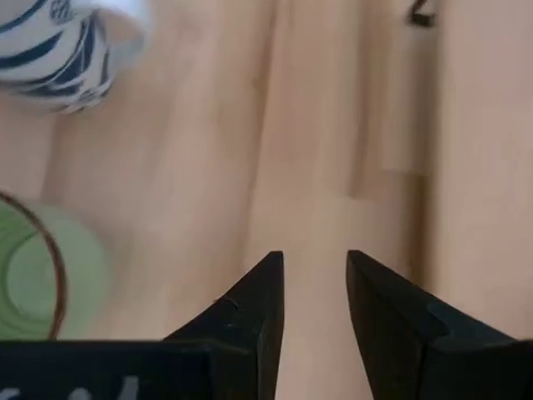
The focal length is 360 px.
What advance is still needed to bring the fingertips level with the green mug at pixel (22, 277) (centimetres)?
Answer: I'd say 9.8 cm.
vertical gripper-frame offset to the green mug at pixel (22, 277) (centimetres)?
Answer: Estimate: 6.7 cm down.
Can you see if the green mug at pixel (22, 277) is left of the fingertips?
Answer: Yes
